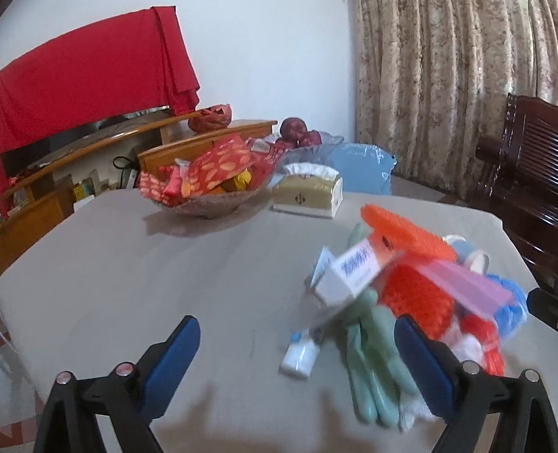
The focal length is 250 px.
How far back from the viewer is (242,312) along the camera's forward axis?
0.881 feet

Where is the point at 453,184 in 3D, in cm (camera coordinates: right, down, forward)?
(143.1, -38.2, 167.4)

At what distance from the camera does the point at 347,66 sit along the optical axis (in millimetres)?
2078

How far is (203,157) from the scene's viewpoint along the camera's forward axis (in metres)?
0.499

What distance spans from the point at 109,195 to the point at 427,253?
938 mm

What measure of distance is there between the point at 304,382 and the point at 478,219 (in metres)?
0.473

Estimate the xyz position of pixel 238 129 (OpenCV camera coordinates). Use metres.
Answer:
(-0.230, -0.545, 1.312)

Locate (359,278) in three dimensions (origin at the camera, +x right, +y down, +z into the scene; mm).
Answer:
(62, 39, 180)

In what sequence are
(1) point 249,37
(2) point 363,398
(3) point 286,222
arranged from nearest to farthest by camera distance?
(2) point 363,398
(3) point 286,222
(1) point 249,37

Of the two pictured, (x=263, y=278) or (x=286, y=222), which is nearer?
(x=263, y=278)

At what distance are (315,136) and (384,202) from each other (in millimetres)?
325

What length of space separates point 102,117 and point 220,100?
0.865m

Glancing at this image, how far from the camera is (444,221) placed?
1.312 ft

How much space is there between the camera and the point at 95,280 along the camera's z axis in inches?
13.10

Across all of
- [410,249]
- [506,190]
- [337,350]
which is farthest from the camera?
[506,190]

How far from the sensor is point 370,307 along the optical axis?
18.2cm

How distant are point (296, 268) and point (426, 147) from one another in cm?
205.8

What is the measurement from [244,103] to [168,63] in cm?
77.6

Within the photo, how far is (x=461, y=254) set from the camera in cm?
25.3

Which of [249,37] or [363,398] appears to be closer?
[363,398]

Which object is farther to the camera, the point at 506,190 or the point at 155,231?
the point at 506,190

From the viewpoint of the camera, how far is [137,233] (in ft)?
1.519

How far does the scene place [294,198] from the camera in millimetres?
449
